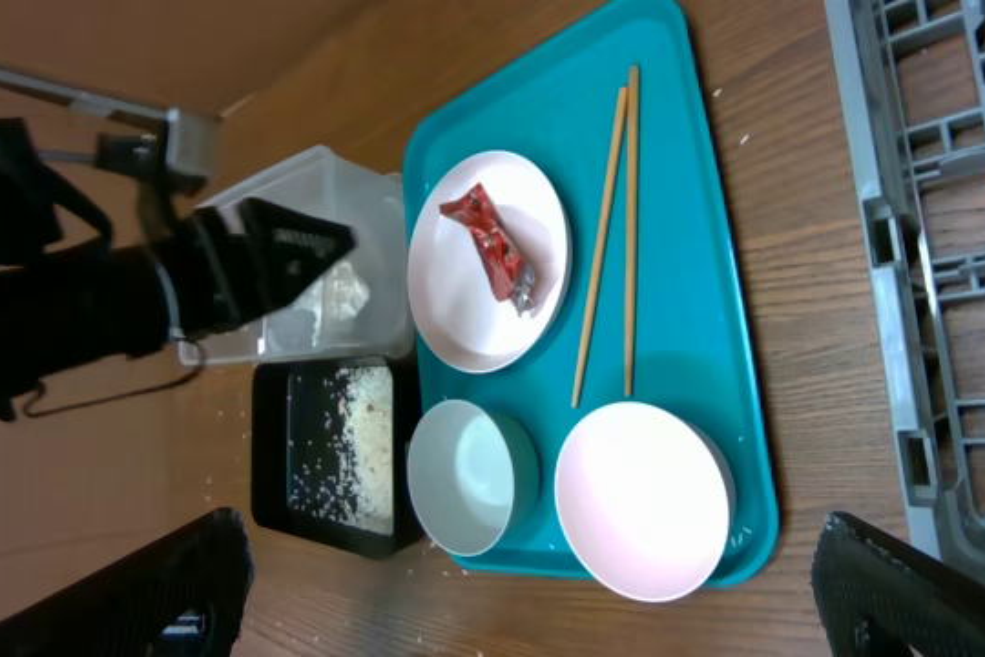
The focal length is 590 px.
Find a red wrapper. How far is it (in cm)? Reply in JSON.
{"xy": [471, 210], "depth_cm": 51.1}
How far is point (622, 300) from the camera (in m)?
0.43
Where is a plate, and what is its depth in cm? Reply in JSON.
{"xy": [475, 331], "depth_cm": 51.7}
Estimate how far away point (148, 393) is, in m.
0.97
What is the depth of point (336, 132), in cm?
69.4
